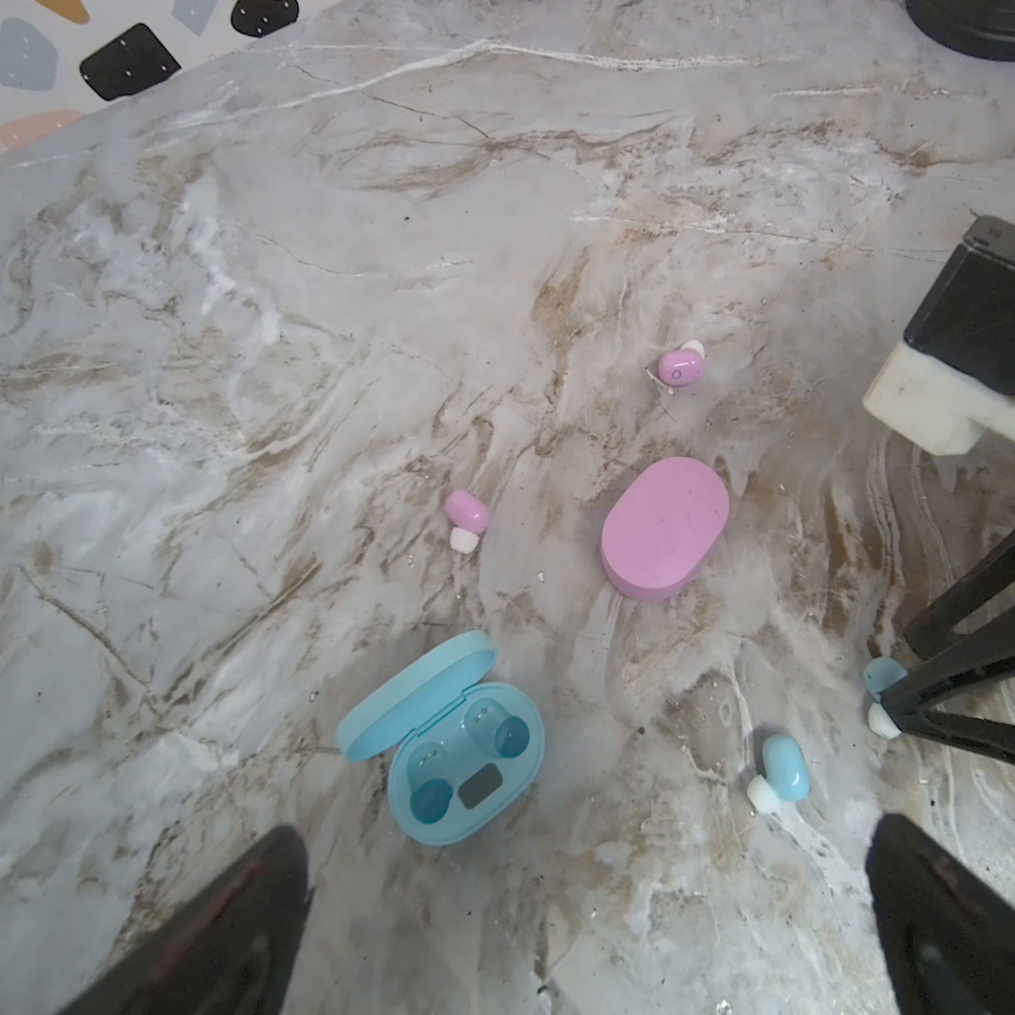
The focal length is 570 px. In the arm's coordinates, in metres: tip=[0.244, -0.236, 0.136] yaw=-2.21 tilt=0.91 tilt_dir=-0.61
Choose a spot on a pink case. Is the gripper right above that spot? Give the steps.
Pink case: pixel (672, 512)
Where the gripper would land: (592, 841)
Error right in the image ≈ 0.034 m
Error up in the image ≈ 0.110 m
Image right, in the arm's axes = (cos(yaw), sin(yaw)) = (cos(-2.21), sin(-2.21)) = (-0.597, -0.803)
Image up, in the arm's axes = (-sin(yaw), cos(yaw)) = (0.803, -0.597)
Move = error right × image right + error up × image up = 0.034 × (-0.597, -0.803) + 0.110 × (0.803, -0.597) = (0.068, -0.093) m
Goal = tip + move = (0.244, -0.236) + (0.068, -0.093) = (0.312, -0.329) m
Distance to move = √(0.068² + (-0.093)²) = 0.115 m
Lined up (within 0.02 m)? 0.115 ≥ 0.02, so no
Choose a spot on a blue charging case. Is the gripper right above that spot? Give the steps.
Blue charging case: pixel (463, 727)
Where the gripper would land: (592, 841)
Error right in the image ≈ -0.047 m
Error up in the image ≈ 0.036 m
Image right, in the arm's axes = (cos(yaw), sin(yaw)) = (cos(-2.21), sin(-2.21)) = (-0.597, -0.803)
Image up, in the arm's axes = (-sin(yaw), cos(yaw)) = (0.803, -0.597)
Move = error right × image right + error up × image up = -0.047 × (-0.597, -0.803) + 0.036 × (0.803, -0.597) = (0.057, 0.016) m
Goal = tip + move = (0.244, -0.236) + (0.057, 0.016) = (0.301, -0.220) m
Distance to move = √(0.057² + 0.016²) = 0.059 m
Lined up (within 0.02 m)? 0.059 ≥ 0.02, so no
